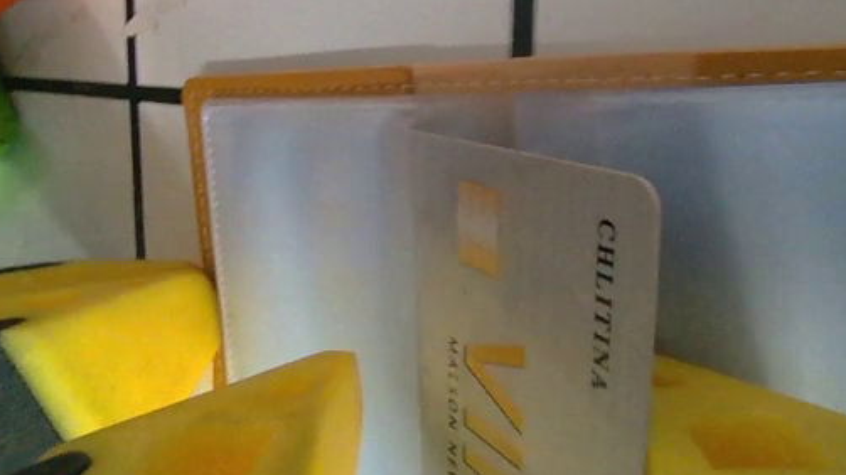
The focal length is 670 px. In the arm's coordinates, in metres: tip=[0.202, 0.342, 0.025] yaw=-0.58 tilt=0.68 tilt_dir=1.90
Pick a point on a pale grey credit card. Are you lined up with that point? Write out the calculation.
Pale grey credit card: at (543, 319)
Spot straight below the gripper: (472, 385)
Gap right in the image ≈ 0.017 m
Gap up in the image ≈ 0.016 m
Image right, in the arm's axes = (cos(yaw), sin(yaw)) = (cos(-0.58), sin(-0.58)) = (0.836, -0.548)
Image up, in the arm's axes = (-sin(yaw), cos(yaw)) = (0.548, 0.836)
Move = gap right × image right + gap up × image up = 0.017 × (0.836, -0.548) + 0.016 × (0.548, 0.836) = (0.023, 0.004) m
Target = tip + move = (0.202, 0.342) + (0.023, 0.004) = (0.225, 0.346) m
Length of the move = √(0.023² + 0.004²) = 0.023 m
Lined up (within 0.02 m)? 0.023 ≥ 0.02, so no
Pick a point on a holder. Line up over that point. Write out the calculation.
Holder: at (307, 83)
Spot straight below the gripper: (472, 385)
Gap right in the image ≈ -0.042 m
Gap up in the image ≈ 0.043 m
Image right, in the arm's axes = (cos(yaw), sin(yaw)) = (cos(-0.58), sin(-0.58)) = (0.836, -0.548)
Image up, in the arm's axes = (-sin(yaw), cos(yaw)) = (0.548, 0.836)
Move = gap right × image right + gap up × image up = -0.042 × (0.836, -0.548) + 0.043 × (0.548, 0.836) = (-0.012, 0.059) m
Target = tip + move = (0.202, 0.342) + (-0.012, 0.059) = (0.190, 0.401) m
Length of the move = √((-0.012)² + 0.059²) = 0.060 m
Lined up before the move (within 0.02 m)? 0.060 ≥ 0.02, so no
